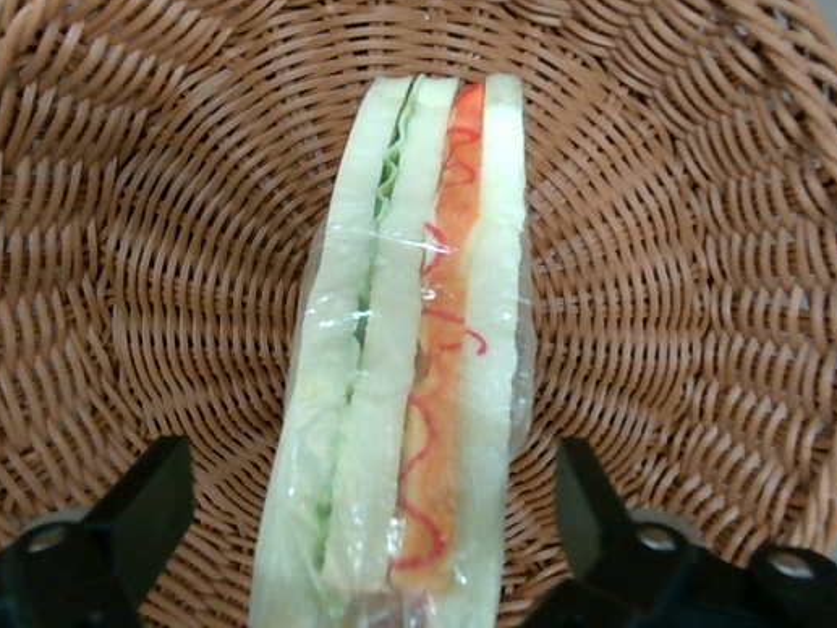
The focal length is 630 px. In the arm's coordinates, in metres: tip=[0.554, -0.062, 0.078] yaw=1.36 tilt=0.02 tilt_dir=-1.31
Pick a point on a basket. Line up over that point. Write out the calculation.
Basket: at (135, 138)
Going straight down, the gripper lands at: (378, 449)
Gap right in the image ≈ -0.086 m
Gap up in the image ≈ 0.081 m
Image right, in the arm's axes = (cos(yaw), sin(yaw)) = (cos(1.36), sin(1.36)) = (0.209, 0.978)
Image up, in the arm's axes = (-sin(yaw), cos(yaw)) = (-0.978, 0.209)
Move = gap right × image right + gap up × image up = -0.086 × (0.209, 0.978) + 0.081 × (-0.978, 0.209) = (-0.097, -0.067) m
Goal = tip + move = (0.554, -0.062) + (-0.097, -0.067) = (0.457, -0.129) m
Distance to move = √((-0.097)² + (-0.067)²) = 0.118 m
Lined up to begin with (within 0.02 m)? 0.118 ≥ 0.02, so no
